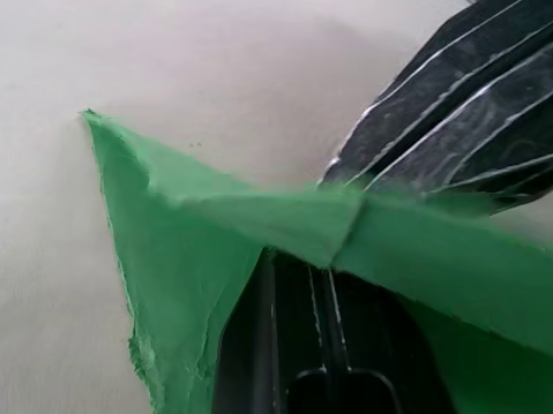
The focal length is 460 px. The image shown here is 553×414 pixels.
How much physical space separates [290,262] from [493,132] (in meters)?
0.04

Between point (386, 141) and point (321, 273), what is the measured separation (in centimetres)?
2.3

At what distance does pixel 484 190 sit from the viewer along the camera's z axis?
65mm

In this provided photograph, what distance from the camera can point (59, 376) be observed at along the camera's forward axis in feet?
0.28

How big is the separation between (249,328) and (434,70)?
0.05 metres

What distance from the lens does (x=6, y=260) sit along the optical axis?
0.316 feet

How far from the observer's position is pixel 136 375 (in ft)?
0.28

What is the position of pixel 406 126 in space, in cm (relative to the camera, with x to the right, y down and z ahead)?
(2.0, -1.3, 7.2)

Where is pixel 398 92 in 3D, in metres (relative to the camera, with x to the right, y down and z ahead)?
(0.020, -0.019, 0.075)

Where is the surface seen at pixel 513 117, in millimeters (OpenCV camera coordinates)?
(34, -13, 65)

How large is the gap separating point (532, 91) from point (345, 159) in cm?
2.9

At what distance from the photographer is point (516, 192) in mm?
66

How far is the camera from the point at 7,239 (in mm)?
99

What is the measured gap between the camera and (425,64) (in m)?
0.07

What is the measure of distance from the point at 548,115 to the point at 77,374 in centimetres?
9.1

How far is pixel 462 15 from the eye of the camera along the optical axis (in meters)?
0.08

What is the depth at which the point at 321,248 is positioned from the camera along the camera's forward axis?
0.07 meters

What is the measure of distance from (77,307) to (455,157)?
0.08m
